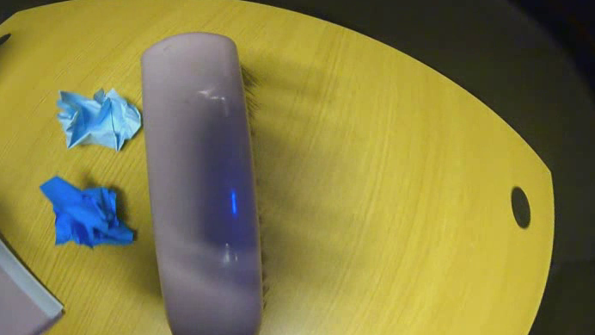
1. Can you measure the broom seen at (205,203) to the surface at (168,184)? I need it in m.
0.015
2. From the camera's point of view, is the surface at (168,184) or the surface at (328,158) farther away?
surface at (328,158)
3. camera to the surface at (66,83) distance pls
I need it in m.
0.197
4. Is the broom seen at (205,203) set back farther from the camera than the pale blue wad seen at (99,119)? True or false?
false
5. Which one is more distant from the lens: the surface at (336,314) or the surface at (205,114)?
surface at (336,314)
